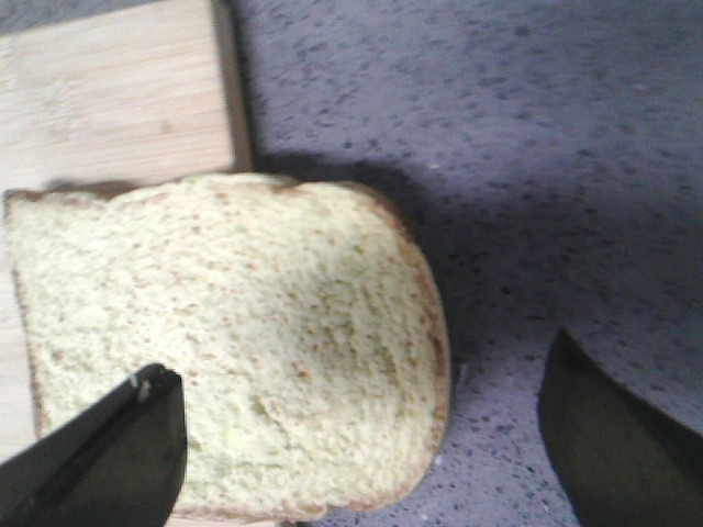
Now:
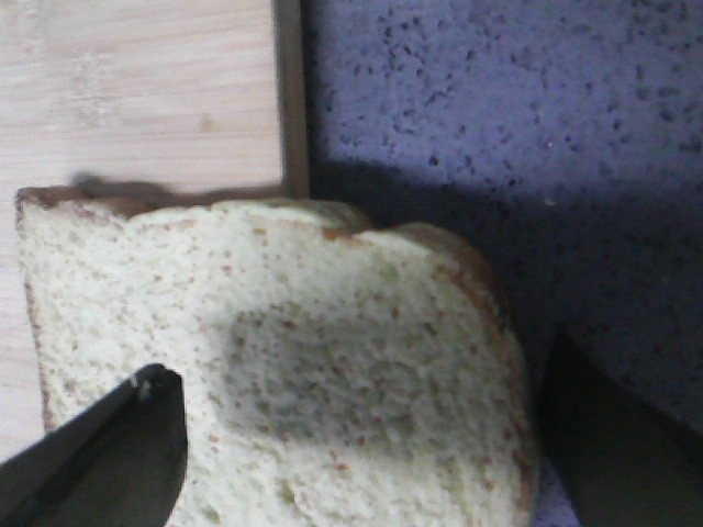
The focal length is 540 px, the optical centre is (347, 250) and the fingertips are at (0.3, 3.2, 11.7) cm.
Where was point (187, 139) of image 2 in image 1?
[149, 142]
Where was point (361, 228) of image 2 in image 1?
[300, 182]
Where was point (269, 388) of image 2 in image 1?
[238, 320]
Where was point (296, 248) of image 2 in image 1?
[251, 204]
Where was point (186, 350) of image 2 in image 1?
[165, 302]
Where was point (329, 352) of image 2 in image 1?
[284, 282]
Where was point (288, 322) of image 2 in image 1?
[249, 263]
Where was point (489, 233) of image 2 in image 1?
[395, 193]
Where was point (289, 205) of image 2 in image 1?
[242, 173]
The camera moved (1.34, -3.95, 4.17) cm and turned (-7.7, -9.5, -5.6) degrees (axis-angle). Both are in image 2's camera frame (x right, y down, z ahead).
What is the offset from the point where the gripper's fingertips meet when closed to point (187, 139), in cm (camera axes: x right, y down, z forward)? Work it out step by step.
Match in image 1: (149, 142)
Lens distortion: small
With the camera's turn undone = (149, 142) rotated by (7.7, 9.5, 5.6) degrees = (255, 56)
Parallax in y = 56 - 139 = -83 px
Pixels from centre = 56 - 250 = -194 px
Depth = (focal length * move down - pixels from centre * move ahead) / parallax = (540 * (-3.95) - (-194) * 4.17) / (-83) = (-2133 - (-808.98)) / (-83) = -1324.02 / (-83) = 16.0 cm
Right of the camera = (x - centre x) * depth / focal length = (187 - 347) * 16.0 / 540 = -4.7 cm
Down from the camera = (y - centre y) * depth / focal length = (139 - 250) * 16.0 / 540 = -3.3 cm
From the fingertips = (right, down, depth) - fingertips = (-4.7, -3.3, 16.0) - (0.3, 3.2, 11.7) = (-5.0, -6.5, 4.3) cm
Between the fingers? no
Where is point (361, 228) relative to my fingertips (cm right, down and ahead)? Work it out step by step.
Match in image 1: (300, 182)
Lens distortion: small
With the camera's turn undone = (300, 182) rotated by (7.7, 9.5, 5.6) degrees = (400, 106)
Parallax in y = 106 - 228 = -122 px
Pixels from centre = 106 - 250 = -144 px
Depth = (focal length * move down - pixels from centre * move ahead) / parallax = (540 * (-3.95) - (-144) * 4.17) / (-122) = (-2133 - (-600.48)) / (-122) = -1532.52 / (-122) = 12.6 cm
Right of the camera = (x - centre x) * depth / focal length = (361 - 347) * 12.6 / 540 = 0.3 cm
Down from the camera = (y - centre y) * depth / focal length = (228 - 250) * 12.6 / 540 = -0.5 cm
From the fingertips = (right, down, depth) - fingertips = (0.3, -0.5, 12.6) - (0.3, 3.2, 11.7) = (0.0, -3.7, 0.9) cm
Between the fingers? no
